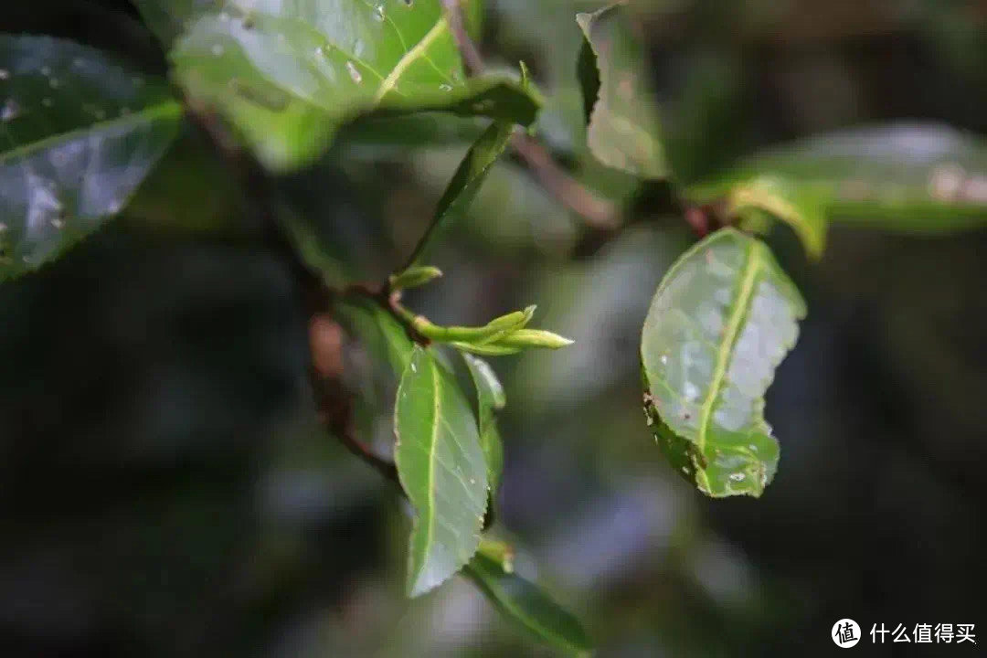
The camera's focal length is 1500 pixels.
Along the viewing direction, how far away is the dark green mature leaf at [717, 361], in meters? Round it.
0.24

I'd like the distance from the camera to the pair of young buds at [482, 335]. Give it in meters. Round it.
0.23

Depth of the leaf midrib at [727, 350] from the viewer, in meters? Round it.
0.24

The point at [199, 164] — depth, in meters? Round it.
0.34

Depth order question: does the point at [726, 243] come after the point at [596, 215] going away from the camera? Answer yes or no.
no

